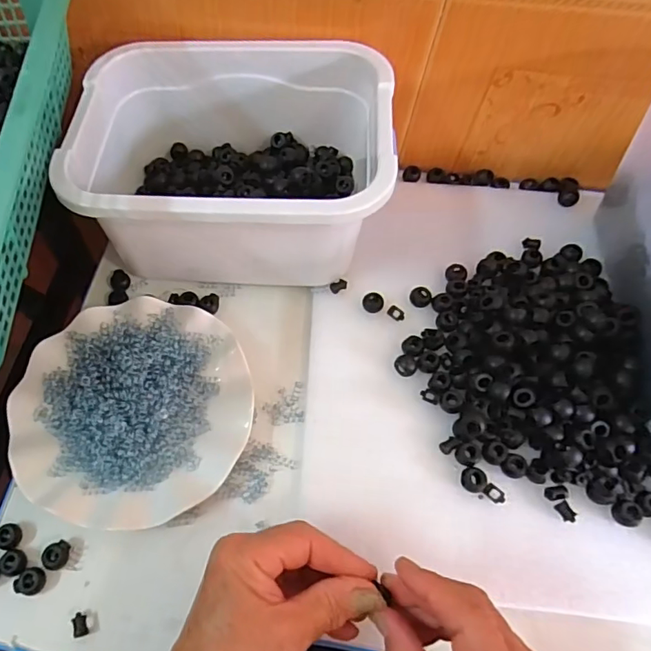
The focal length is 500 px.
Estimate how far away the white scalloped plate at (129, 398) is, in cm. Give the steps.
Endpoints: (6, 412), (254, 412)
Actual size: about 19.2 cm
Size in pixels = 254 - 6 = 248 px
Distance from the camera = focal length * actual size / size in pixels = 500 * 19.2 / 248 = 38.7 cm
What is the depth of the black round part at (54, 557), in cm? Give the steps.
Endpoints: (56, 542), (56, 570)
Actual size: about 2.0 cm
Size in pixels = 570 - 542 = 28 px
Distance from the camera = focal length * actual size / size in pixels = 500 * 2.0 / 28 = 35.7 cm
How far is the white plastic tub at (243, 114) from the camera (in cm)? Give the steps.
Endpoints: (48, 169), (397, 169)
Actual size: about 30.0 cm
Size in pixels = 397 - 48 = 349 px
Distance from the camera = focal length * actual size / size in pixels = 500 * 30.0 / 349 = 43.0 cm
